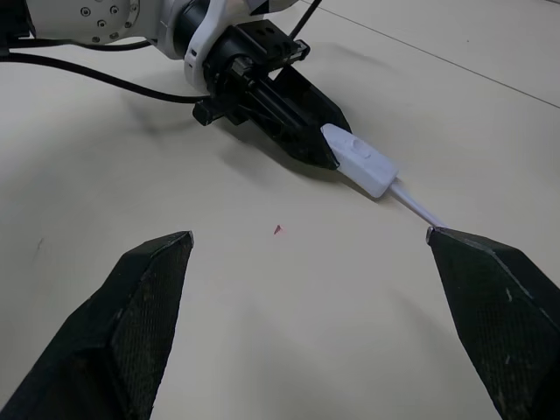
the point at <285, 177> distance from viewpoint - 9 inches
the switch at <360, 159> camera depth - 8 inches
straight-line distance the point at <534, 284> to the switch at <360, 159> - 6 inches
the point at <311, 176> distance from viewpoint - 9 inches
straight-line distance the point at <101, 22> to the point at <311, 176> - 6 inches
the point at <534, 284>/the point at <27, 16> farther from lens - the point at <27, 16>
